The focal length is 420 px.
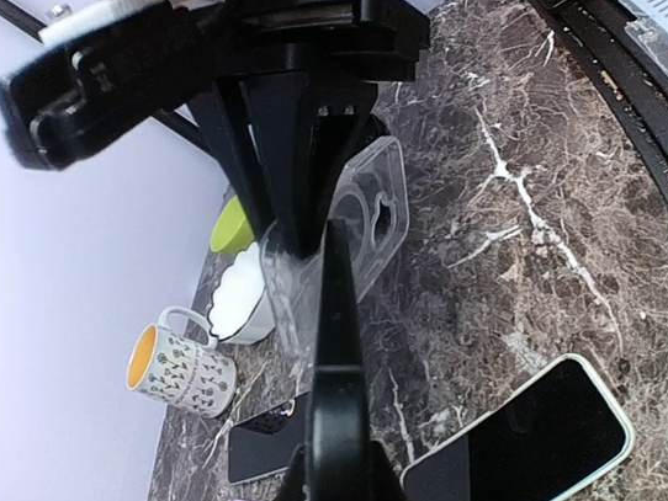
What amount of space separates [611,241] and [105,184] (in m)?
0.822

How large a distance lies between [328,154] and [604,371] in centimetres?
20.1

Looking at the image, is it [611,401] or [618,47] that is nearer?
[611,401]

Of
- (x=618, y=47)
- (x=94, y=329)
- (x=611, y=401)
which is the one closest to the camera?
(x=611, y=401)

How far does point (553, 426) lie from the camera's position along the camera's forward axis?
0.206 m

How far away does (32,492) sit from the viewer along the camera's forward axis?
43.9 centimetres

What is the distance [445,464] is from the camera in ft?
0.808

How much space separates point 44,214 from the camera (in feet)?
2.063

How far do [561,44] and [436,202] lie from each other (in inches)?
8.40

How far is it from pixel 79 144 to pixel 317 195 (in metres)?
0.108

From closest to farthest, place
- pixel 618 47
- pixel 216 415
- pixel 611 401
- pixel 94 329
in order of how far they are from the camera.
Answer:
1. pixel 611 401
2. pixel 618 47
3. pixel 216 415
4. pixel 94 329

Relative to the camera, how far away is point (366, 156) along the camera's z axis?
200 millimetres

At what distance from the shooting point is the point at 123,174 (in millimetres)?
786

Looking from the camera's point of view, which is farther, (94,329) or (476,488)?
(94,329)

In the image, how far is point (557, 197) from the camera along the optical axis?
11.44 inches

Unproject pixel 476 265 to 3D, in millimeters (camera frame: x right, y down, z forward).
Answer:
(113, 12, 324)

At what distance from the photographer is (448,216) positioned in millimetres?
372

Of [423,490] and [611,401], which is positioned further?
[423,490]

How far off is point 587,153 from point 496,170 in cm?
8.8

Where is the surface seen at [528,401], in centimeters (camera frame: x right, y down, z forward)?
(11.7, 9.2, 22.7)

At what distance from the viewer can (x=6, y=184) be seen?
585mm

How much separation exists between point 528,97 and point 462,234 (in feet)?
0.503

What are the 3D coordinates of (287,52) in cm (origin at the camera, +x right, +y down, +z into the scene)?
(-1.4, -6.0, 11.8)
